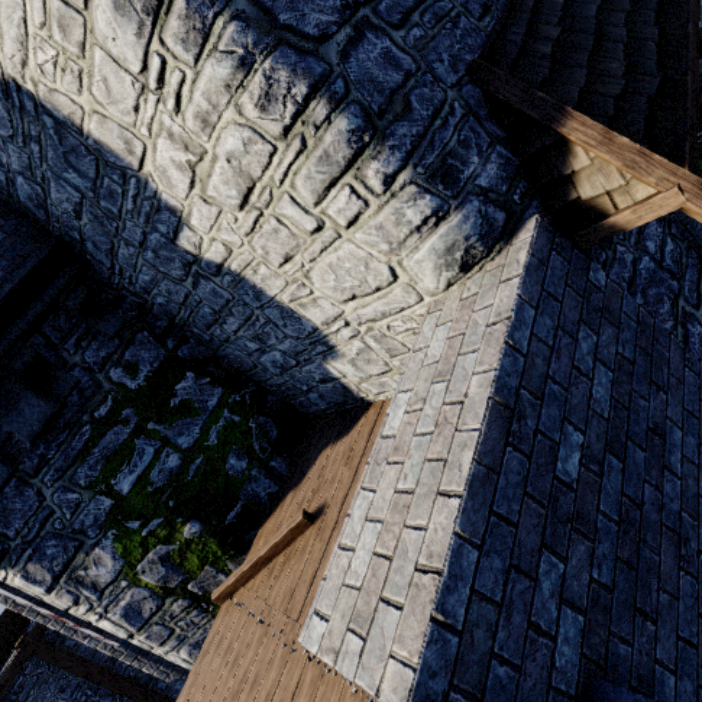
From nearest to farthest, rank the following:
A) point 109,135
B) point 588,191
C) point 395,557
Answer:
point 395,557 → point 588,191 → point 109,135

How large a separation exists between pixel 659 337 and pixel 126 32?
438 centimetres

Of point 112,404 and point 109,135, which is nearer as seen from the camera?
point 109,135

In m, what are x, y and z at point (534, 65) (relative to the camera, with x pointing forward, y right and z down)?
(3.62, 1.45, -2.28)

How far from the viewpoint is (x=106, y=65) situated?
119 inches

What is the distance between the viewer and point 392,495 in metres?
2.86

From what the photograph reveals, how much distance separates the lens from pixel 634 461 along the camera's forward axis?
3.19 metres

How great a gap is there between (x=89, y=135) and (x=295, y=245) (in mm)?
2069

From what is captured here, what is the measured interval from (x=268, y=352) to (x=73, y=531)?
3.73 metres

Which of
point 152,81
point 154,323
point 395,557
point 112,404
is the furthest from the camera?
point 154,323

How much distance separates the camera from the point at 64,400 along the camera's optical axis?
18.8 ft

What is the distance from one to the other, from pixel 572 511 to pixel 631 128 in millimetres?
2566

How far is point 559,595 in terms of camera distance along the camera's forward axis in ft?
8.45

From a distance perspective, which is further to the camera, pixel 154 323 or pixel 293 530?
pixel 154 323

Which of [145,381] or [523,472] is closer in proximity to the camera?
[523,472]

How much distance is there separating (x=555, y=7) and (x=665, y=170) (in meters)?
2.28

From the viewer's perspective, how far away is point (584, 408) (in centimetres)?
306

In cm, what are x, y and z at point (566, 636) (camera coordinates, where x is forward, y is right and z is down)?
(254, 105, 139)

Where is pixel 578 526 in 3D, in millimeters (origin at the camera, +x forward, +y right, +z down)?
(2772, 1234, 945)

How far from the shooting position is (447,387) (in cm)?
304

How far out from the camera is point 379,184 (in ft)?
10.5

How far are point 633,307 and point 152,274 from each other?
16.4 feet

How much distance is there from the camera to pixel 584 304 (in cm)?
334
